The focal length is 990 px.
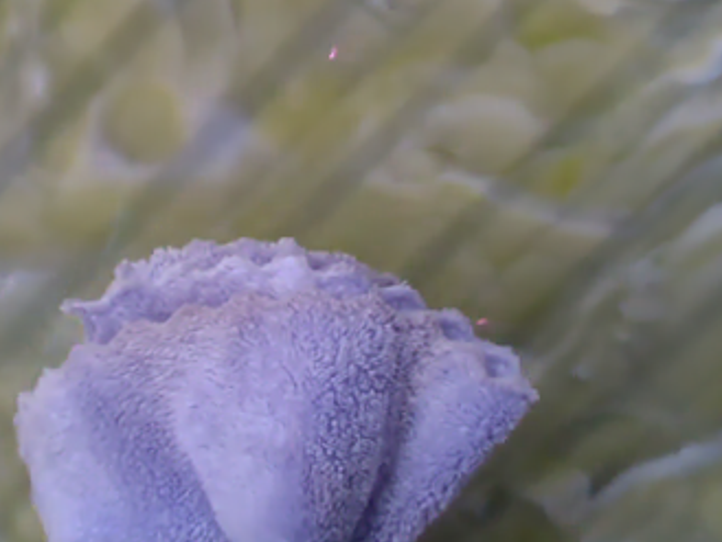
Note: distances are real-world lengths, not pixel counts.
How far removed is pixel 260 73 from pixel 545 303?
12.3cm

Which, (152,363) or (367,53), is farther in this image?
(367,53)

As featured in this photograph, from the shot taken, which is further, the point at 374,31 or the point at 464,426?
the point at 374,31

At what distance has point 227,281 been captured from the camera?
209mm

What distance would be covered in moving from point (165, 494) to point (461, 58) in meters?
0.191

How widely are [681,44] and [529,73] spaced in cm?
4.9

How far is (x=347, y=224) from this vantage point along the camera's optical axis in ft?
1.075

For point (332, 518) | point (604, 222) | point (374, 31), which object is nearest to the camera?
point (332, 518)

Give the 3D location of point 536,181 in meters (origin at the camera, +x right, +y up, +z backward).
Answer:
(0.058, 0.030, -0.331)

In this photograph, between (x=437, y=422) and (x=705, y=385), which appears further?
(x=705, y=385)

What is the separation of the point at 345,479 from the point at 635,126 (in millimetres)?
201

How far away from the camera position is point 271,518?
0.167m

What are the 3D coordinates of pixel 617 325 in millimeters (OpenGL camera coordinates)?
(87, -19, -344)

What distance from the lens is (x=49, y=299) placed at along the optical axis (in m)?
0.323

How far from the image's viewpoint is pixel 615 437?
13.89 inches

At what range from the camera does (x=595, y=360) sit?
1.136 feet

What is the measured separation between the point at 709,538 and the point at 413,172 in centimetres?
17.2

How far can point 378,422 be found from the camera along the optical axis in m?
0.178

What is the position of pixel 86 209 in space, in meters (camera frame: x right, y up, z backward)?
(-0.089, 0.020, -0.318)

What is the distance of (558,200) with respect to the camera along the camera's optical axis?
333 millimetres

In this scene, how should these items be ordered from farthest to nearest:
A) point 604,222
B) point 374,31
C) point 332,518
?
point 604,222 → point 374,31 → point 332,518

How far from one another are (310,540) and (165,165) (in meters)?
0.179

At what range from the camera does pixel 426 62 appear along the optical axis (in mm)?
320
